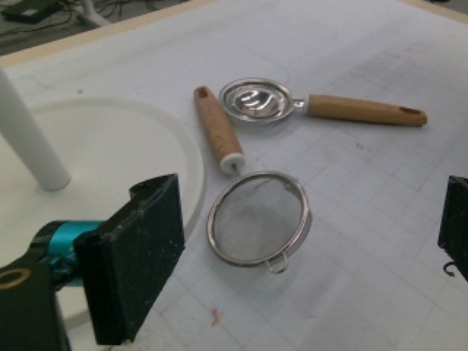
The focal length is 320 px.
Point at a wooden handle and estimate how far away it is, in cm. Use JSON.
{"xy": [328, 106], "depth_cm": 30.2}
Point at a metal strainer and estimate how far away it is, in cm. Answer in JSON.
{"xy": [259, 223], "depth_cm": 22.8}
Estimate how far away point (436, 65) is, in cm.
41.1
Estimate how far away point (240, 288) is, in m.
0.194
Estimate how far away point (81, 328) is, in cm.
17.2
